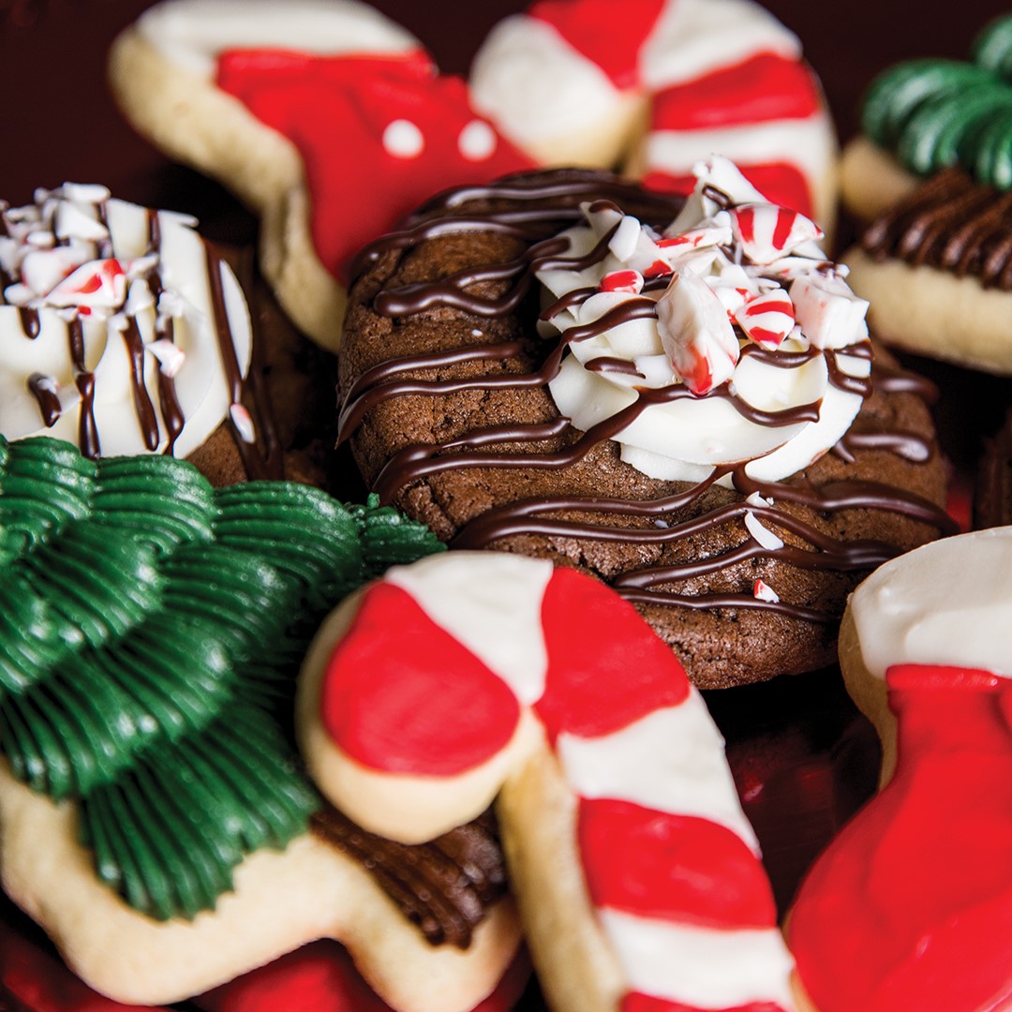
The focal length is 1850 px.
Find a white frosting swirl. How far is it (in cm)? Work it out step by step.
Position in the image: (711, 333)
Edge pixels: (547, 269), (860, 406)
Size in pixels = sqrt((860 - 547)**2 + (406 - 269)**2) = 342 px
Actual size ~ 3.7 cm
Depth = focal length * actual size / size in pixels = 1850 * 3.7 / 342 = 20.0 cm
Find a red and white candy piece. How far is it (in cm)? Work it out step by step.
Position in the image: (696, 333)
Edge pixels: (677, 274), (713, 387)
Size in pixels = sqrt((713 - 677)**2 + (387 - 274)**2) = 119 px
Actual size ~ 1.2 cm
Depth = focal length * actual size / size in pixels = 1850 * 1.2 / 119 = 18.7 cm
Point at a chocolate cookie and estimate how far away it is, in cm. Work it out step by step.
Position in the image: (582, 481)
Edge pixels: (359, 268), (921, 542)
Size in pixels = sqrt((921 - 359)**2 + (542 - 268)**2) = 625 px
Actual size ~ 6.7 cm
Depth = focal length * actual size / size in pixels = 1850 * 6.7 / 625 = 19.8 cm
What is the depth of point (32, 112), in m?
0.285
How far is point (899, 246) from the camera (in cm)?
23.9
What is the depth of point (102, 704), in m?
0.165
